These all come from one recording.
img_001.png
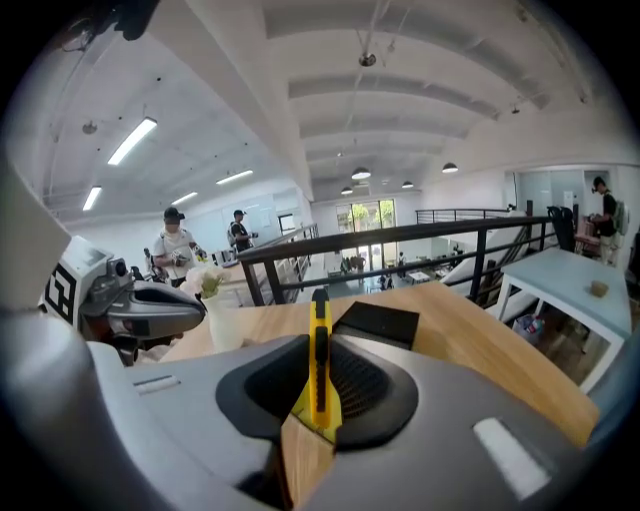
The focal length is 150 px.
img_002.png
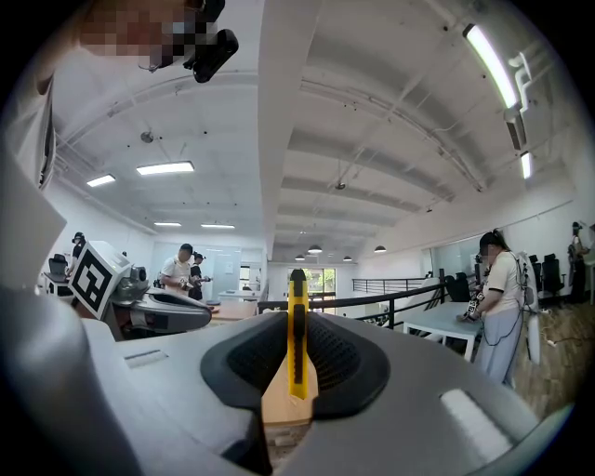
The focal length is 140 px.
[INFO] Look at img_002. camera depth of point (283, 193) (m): 4.3
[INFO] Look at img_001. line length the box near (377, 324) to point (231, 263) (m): 1.9
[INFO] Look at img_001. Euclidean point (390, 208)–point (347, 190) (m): 2.4
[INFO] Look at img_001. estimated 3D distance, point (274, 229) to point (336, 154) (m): 3.5
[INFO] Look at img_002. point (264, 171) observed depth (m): 1.2
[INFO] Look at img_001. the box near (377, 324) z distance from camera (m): 0.4
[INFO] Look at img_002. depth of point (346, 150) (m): 2.5
